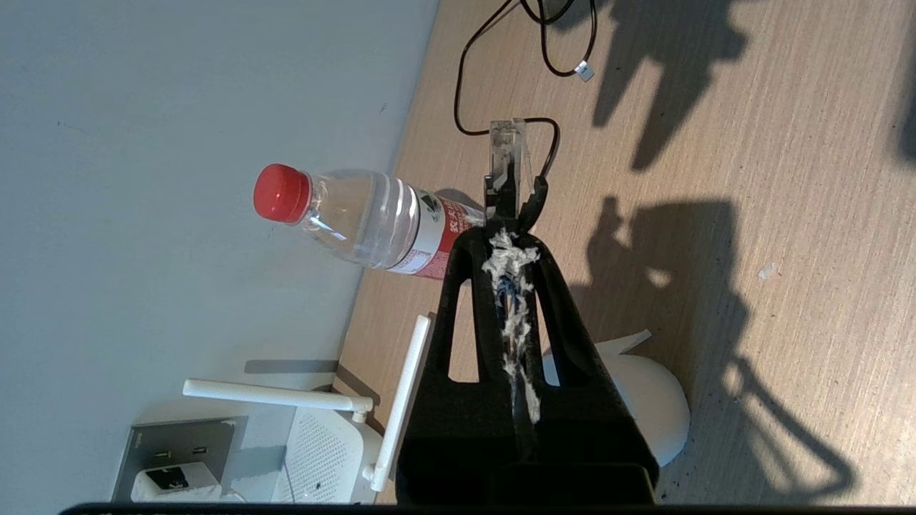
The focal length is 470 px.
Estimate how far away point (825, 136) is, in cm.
27.6
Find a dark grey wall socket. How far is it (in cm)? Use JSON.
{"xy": [167, 444], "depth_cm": 41.8}
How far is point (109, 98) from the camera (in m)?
0.340
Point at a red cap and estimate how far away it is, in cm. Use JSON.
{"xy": [281, 187], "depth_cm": 26.1}
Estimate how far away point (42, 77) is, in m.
0.313
